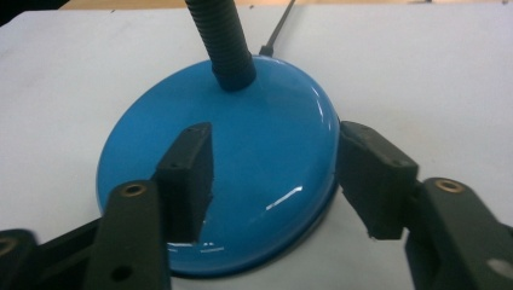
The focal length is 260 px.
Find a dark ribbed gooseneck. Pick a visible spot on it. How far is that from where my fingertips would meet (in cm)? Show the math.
Where the fingertips would meet: at (276, 160), depth ≈ 11.2 cm
Dark ribbed gooseneck: at (223, 39), depth ≈ 13.3 cm
Ahead = object depth - fingertip depth = 13.3 - 11.2 = 2.1 cm
Right of the fingertips ≈ -2.5 cm
Down from the fingertips ≈ -6.0 cm
Distance = √(ahead² + right² + down²) = √(2.1² + (-2.5)² + (-6.0)²) = 6.8 cm
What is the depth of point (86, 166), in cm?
18.2
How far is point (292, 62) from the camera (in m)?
0.20
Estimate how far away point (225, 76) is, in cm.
14.9
